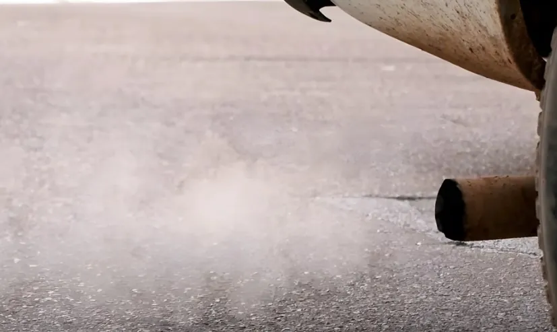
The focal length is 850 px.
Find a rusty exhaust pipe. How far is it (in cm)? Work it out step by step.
Location: (486, 209)
Opposite edges: (435, 210), (535, 206)
Apparent size = √((535 - 435)² + (210 - 206)²) = 100 px
True size ≈ 9.5 cm
Distance = focal length × true size / apparent size = 850 × 9.5 / 100 = 80.8 cm
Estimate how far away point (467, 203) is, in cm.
79.8
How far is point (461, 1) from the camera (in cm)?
69.5
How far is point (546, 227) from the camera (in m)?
0.617
